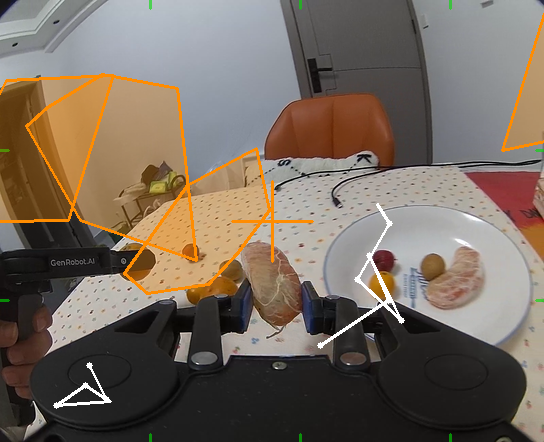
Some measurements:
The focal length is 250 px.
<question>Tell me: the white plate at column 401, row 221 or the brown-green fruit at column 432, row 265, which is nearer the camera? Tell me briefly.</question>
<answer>The brown-green fruit is in front.</answer>
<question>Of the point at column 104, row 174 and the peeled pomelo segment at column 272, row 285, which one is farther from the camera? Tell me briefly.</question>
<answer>I'd go with the point at column 104, row 174.</answer>
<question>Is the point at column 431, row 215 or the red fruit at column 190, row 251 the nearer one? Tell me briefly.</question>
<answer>Looks like the point at column 431, row 215.</answer>
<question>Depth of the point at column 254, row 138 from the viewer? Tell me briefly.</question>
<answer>68.5 inches, roughly.</answer>
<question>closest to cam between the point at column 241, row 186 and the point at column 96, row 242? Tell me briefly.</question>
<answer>The point at column 241, row 186 is closest.</answer>
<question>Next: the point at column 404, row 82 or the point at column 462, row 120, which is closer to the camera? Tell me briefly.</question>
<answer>The point at column 462, row 120 is closest.</answer>
